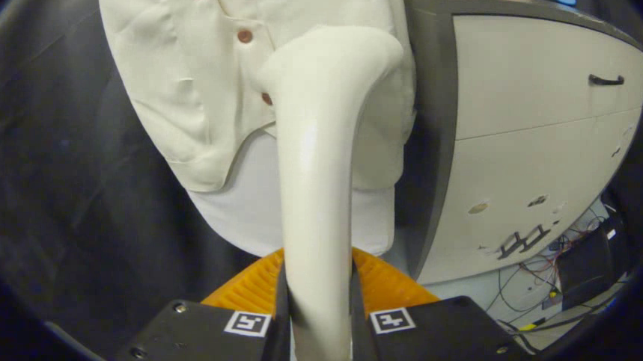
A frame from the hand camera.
Could you check which is nearer to the camera, the steamer @ x=317, y=176 or the shirt @ x=211, y=41?
The steamer
Of the two, point x=225, y=28 and point x=327, y=247, which is closest to the camera?
Point x=327, y=247
I'd like the distance from the camera to point x=522, y=190.
11.6 inches
Roughly how far is the steamer @ x=317, y=176 from the shirt @ x=211, y=41 in the actual scene?
7.9 inches
Taking depth into account, what's the distance between point x=225, y=28 and point x=254, y=100?
3.6 inches
Distance of point x=453, y=131 from camera < 20 inches?
Yes
Guess how far point x=254, y=100 is from the lens.
9.2 inches
